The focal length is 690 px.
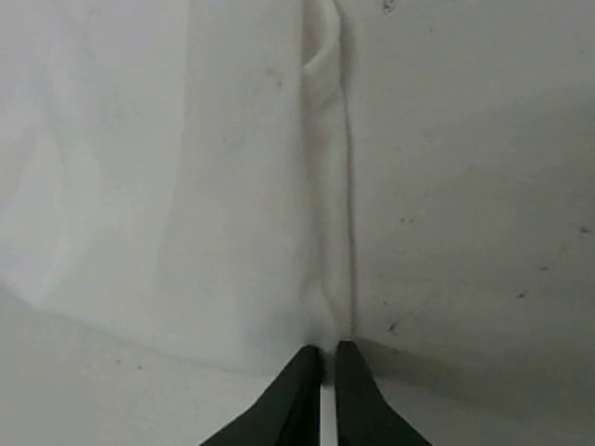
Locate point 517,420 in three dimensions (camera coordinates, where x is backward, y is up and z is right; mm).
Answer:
(-125, -37, 42)

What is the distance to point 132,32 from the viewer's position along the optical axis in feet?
0.567

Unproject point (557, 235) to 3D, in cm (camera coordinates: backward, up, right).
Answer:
(-11.4, -0.2, 4.4)

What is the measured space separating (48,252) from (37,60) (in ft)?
0.186

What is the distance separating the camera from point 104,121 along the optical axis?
18.6 centimetres

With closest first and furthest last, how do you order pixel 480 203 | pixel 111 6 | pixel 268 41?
1. pixel 480 203
2. pixel 268 41
3. pixel 111 6

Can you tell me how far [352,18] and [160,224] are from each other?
3.02 inches

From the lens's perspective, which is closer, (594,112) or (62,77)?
(594,112)

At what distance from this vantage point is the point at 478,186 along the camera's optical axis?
0.399 feet

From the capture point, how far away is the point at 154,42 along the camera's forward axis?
16.8 centimetres

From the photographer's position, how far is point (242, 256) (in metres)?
0.163

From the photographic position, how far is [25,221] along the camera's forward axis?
0.220 m

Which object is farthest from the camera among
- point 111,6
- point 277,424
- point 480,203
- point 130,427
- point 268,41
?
point 130,427

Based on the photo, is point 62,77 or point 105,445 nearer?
point 62,77

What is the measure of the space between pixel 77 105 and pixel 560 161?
13.2 centimetres

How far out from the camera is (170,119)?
170 millimetres

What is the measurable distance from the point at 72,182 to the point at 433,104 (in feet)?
0.384

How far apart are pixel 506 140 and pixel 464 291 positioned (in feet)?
0.096

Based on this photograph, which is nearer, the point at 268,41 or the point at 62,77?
the point at 268,41

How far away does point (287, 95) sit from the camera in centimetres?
14.4

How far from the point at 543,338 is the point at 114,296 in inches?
4.96

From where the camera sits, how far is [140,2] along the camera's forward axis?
169 millimetres

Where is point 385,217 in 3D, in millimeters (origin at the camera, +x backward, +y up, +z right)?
(-136, 1, 18)
